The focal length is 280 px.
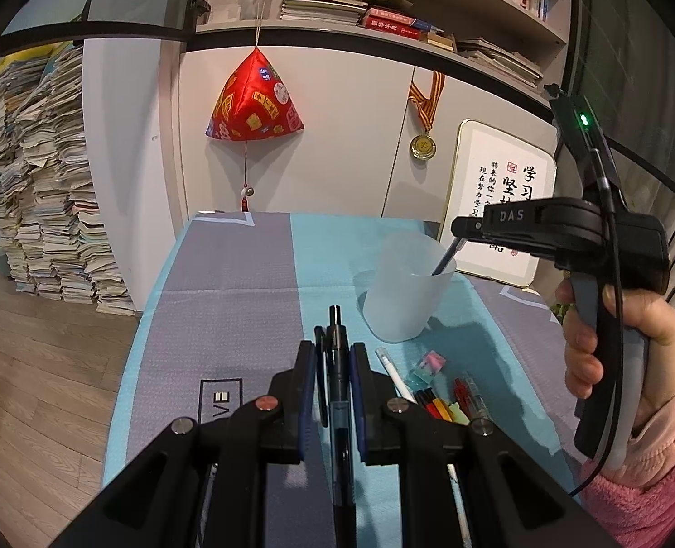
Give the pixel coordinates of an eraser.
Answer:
[431,360]

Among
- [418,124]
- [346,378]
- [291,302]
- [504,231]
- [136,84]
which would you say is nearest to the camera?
[346,378]

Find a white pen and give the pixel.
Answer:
[396, 374]

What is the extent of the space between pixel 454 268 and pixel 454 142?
20.78 inches

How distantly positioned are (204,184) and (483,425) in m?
0.701

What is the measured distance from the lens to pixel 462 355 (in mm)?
279

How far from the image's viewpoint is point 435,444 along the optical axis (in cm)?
6.1

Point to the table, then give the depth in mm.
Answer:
(226,279), 317 mm

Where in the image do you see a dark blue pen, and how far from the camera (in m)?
(338, 393), 0.113 m

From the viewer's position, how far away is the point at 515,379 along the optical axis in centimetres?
25.7

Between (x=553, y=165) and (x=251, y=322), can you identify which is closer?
(x=251, y=322)

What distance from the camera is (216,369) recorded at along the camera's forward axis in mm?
226

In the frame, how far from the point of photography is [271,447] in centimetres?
6.3

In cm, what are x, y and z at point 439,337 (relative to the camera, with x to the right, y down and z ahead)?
(11.6, 7.2, 29.7)

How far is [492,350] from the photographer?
0.290 meters

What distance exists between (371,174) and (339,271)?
384 millimetres

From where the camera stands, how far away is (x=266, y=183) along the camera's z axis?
0.627 meters

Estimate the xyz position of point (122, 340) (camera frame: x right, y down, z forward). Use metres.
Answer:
(-0.755, 0.231, 0.743)

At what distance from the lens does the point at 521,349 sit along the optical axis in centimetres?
29.4

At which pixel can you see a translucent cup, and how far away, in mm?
(402, 297), 244 mm

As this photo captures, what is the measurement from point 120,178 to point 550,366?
2.930 feet

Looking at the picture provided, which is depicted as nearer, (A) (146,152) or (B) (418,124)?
(A) (146,152)

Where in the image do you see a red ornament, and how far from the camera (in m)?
[255,103], 0.385 m
